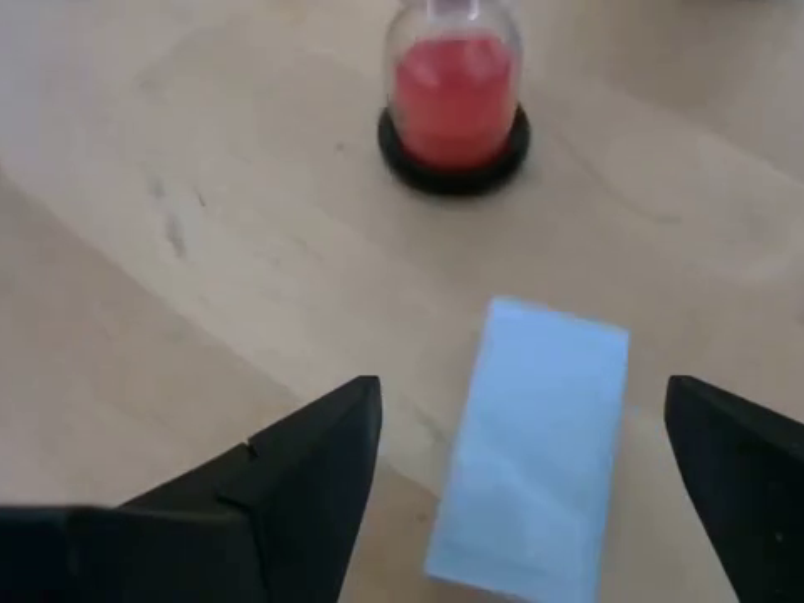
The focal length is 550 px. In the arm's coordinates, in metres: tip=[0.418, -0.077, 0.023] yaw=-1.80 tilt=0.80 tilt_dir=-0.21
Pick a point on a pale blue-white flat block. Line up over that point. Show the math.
Pale blue-white flat block: pixel (536, 444)
Going straight down, the gripper lands at: (516, 413)
Offset right in the image ≈ 0.004 m
Offset up in the image ≈ -0.007 m
Image right, in the arm's axes = (cos(yaw), sin(yaw)) = (cos(-1.80), sin(-1.80)) = (-0.227, -0.974)
Image up, in the arm's axes = (-sin(yaw), cos(yaw)) = (0.974, -0.227)
Move = offset right × image right + offset up × image up = 0.004 × (-0.227, -0.974) + (-0.007) × (0.974, -0.227) = (-0.008, -0.002) m
Target = tip + move = (0.418, -0.077) + (-0.008, -0.002) = (0.410, -0.079) m
Length of the move = √((-0.008)² + (-0.002)²) = 0.008 m
Lined up already (within 0.02 m)? 0.008 < 0.02, so yes
